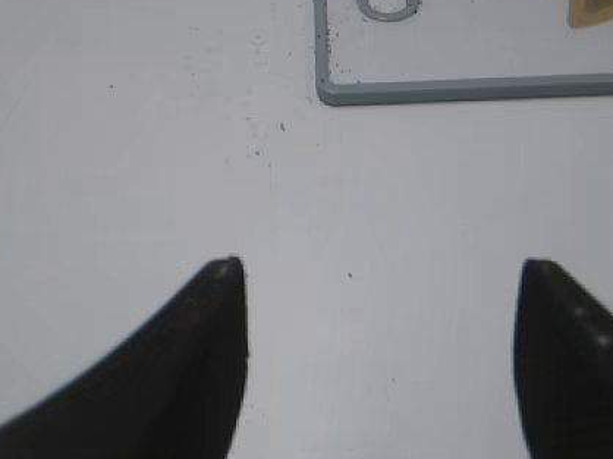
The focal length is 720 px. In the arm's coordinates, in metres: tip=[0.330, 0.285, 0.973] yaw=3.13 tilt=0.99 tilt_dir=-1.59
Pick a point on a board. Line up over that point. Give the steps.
Board: pixel (335, 13)
Going straight down, the gripper lands: below the image
Error right in the image ≈ -0.024 m
Error up in the image ≈ 0.285 m
Image right, in the arm's axes = (cos(yaw), sin(yaw)) = (cos(3.13), sin(3.13)) = (-1.000, 0.012)
Image up, in the arm's axes = (-sin(yaw), cos(yaw)) = (-0.012, -1.000)
Move = error right × image right + error up × image up = -0.024 × (-1.000, 0.012) + 0.285 × (-0.012, -1.000) = (0.021, -0.285) m
Target = tip + move = (0.330, 0.285) + (0.021, -0.285) = (0.351, 0.000) m
Distance to move = √(0.021² + (-0.285)²) = 0.286 m
Already lined up (within 0.02 m)? 0.286 ≥ 0.02, so no
